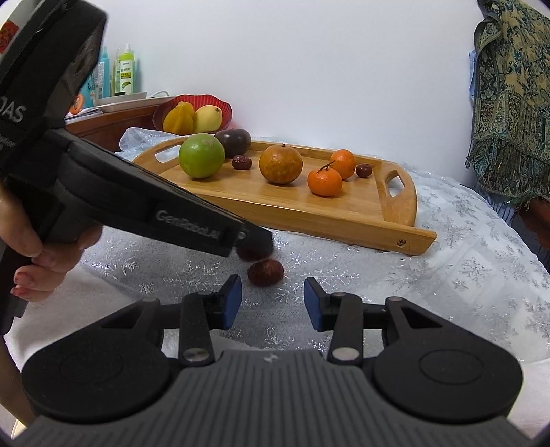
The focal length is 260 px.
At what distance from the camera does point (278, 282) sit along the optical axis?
0.182 m

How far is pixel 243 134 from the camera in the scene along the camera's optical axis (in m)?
0.405

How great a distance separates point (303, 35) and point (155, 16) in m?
0.564

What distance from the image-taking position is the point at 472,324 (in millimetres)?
142

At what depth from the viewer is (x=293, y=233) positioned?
9.15 inches

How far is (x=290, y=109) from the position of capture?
2.310 ft

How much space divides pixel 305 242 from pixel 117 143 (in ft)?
1.841

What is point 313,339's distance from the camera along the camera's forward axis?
144 millimetres

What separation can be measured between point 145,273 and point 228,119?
0.551 m

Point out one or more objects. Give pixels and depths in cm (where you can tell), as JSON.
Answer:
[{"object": "tray", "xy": [344, 234], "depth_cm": 21.9}, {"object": "red bowl", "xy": [225, 107]}, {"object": "green fruit", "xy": [202, 156], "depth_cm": 29.5}, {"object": "dark passion fruit", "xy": [234, 142], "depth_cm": 39.7}]

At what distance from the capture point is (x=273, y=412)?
3.9 cm

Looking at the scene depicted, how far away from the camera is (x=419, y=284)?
182mm

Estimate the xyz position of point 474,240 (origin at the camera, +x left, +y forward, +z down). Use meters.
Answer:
(-0.250, 0.243, 0.025)

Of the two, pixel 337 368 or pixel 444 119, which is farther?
pixel 444 119

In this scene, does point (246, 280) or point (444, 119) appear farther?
point (444, 119)

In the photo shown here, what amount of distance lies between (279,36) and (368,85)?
293mm

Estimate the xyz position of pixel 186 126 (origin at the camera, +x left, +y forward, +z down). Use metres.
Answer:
(0.209, 0.566, -0.226)

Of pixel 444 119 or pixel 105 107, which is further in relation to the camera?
pixel 444 119
